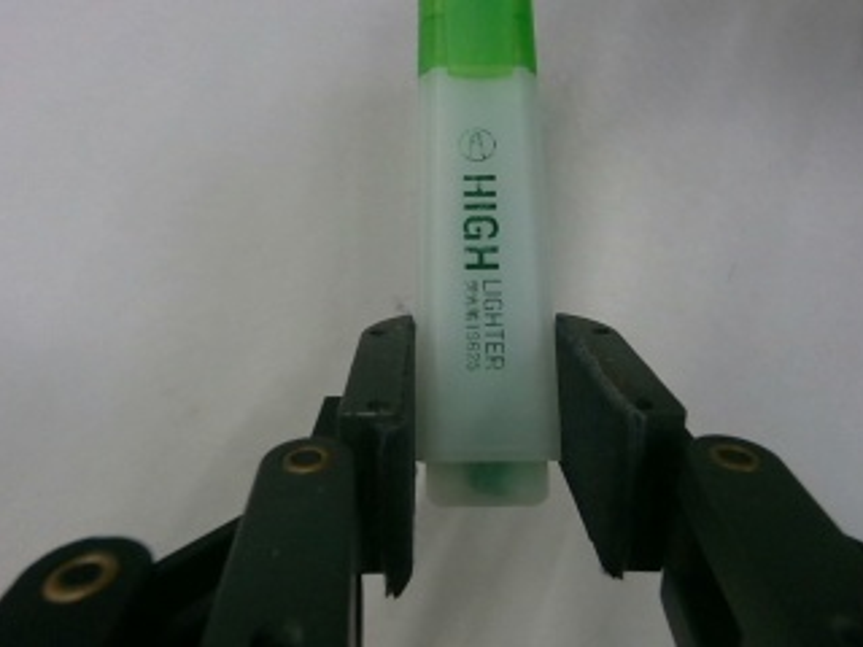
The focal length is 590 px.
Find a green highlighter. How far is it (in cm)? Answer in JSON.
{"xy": [486, 357], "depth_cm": 8.5}
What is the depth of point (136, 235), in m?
0.16
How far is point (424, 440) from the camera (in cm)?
8.4
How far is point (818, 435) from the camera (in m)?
0.14
